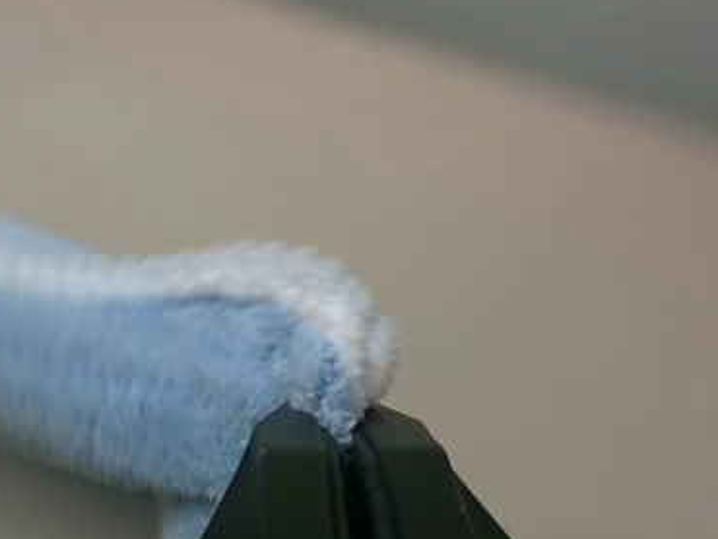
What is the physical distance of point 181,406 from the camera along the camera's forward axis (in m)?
0.11

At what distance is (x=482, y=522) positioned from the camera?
0.231ft

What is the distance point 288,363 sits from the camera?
0.10 metres

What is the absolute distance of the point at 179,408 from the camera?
111 mm

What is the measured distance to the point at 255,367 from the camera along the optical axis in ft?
0.34

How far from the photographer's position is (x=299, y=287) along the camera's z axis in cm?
10.6
